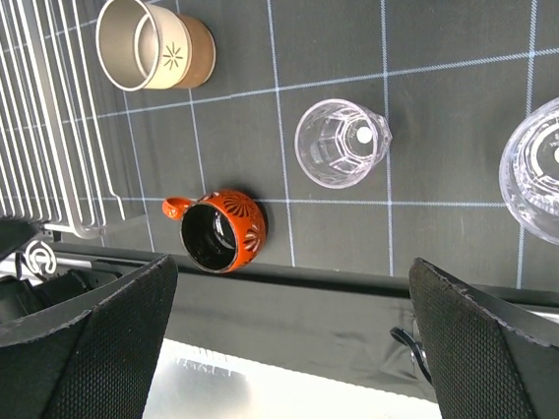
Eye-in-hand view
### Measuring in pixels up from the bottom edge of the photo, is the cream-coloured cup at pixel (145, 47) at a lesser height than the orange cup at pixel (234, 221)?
no

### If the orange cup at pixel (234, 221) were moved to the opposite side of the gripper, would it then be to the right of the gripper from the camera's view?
yes

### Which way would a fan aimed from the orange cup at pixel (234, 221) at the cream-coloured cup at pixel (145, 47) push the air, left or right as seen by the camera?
left

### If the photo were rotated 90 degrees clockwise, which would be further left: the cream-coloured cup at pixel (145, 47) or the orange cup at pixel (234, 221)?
the orange cup

